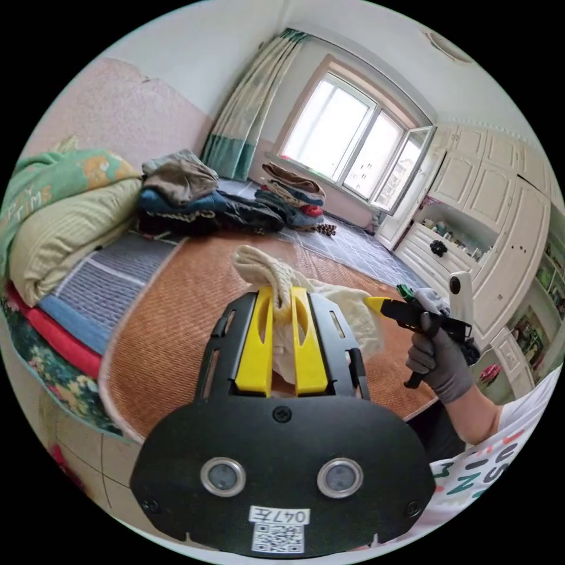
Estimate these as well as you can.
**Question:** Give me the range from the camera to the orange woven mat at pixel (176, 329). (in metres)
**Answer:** 0.275 m

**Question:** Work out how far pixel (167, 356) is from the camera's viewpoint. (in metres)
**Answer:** 0.230 m

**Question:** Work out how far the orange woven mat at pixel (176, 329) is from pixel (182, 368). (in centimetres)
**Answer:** 8.0 cm

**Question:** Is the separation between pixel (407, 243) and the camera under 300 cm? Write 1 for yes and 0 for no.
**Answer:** 1

